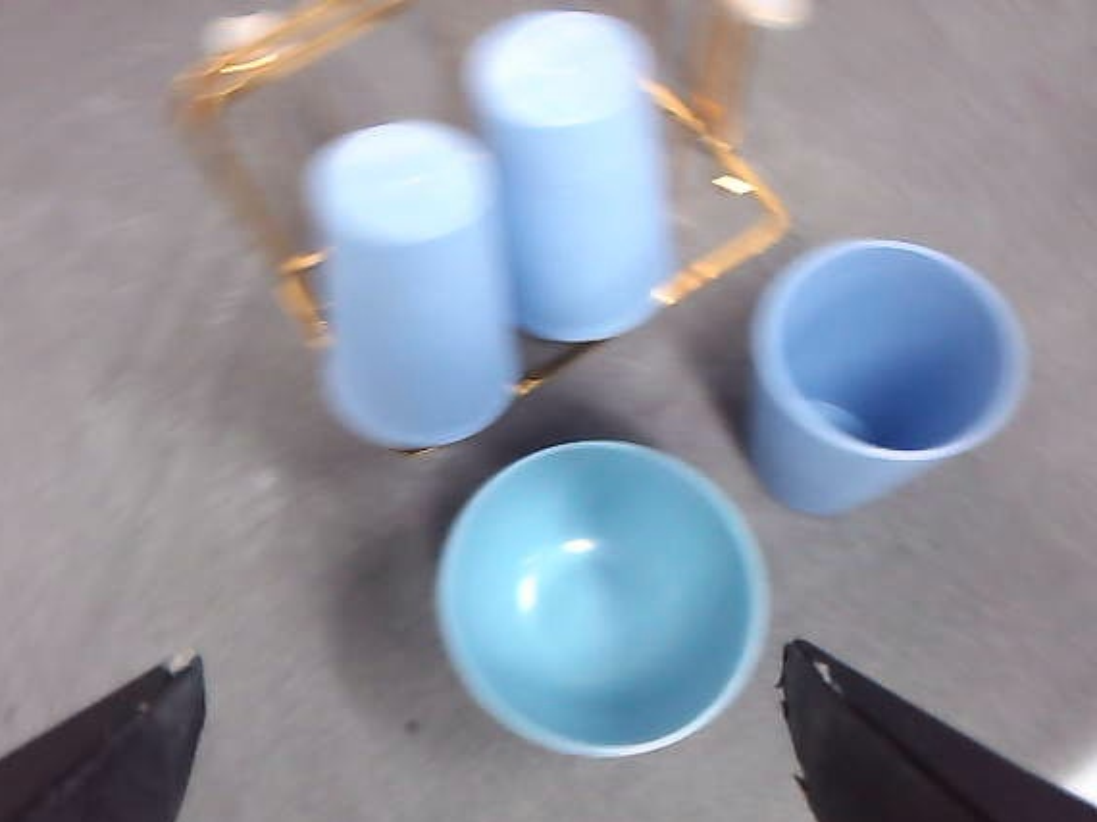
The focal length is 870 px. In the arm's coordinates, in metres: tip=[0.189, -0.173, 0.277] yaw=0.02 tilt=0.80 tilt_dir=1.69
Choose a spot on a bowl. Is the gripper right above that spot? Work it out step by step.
Bowl: at (603, 586)
Going straight down, the gripper lands at: (565, 805)
Gap right in the image ≈ 0.020 m
Gap up in the image ≈ 0.087 m
Image right, in the arm's axes = (cos(yaw), sin(yaw)) = (cos(0.02), sin(0.02)) = (1.000, 0.020)
Image up, in the arm's axes = (-sin(yaw), cos(yaw)) = (-0.020, 1.000)
Move = gap right × image right + gap up × image up = 0.020 × (1.000, 0.020) + 0.087 × (-0.020, 1.000) = (0.018, 0.087) m
New position = tip + move = (0.189, -0.173) + (0.018, 0.087) = (0.207, -0.086) m
Length of the move = √(0.018² + 0.087²) = 0.089 m
Lined up (within 0.02 m)? 0.089 ≥ 0.02, so no
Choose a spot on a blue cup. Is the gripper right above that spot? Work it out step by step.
Blue cup: at (890, 355)
Going straight down, the gripper lands at: (565, 805)
Gap right in the image ≈ 0.139 m
Gap up in the image ≈ 0.163 m
Image right, in the arm's axes = (cos(yaw), sin(yaw)) = (cos(0.02), sin(0.02)) = (1.000, 0.020)
Image up, in the arm's axes = (-sin(yaw), cos(yaw)) = (-0.020, 1.000)
Move = gap right × image right + gap up × image up = 0.139 × (1.000, 0.020) + 0.163 × (-0.020, 1.000) = (0.136, 0.166) m
New position = tip + move = (0.189, -0.173) + (0.136, 0.166) = (0.325, -0.007) m
Length of the move = √(0.136² + 0.166²) = 0.215 m
Lined up (within 0.02 m)? 0.215 ≥ 0.02, so no
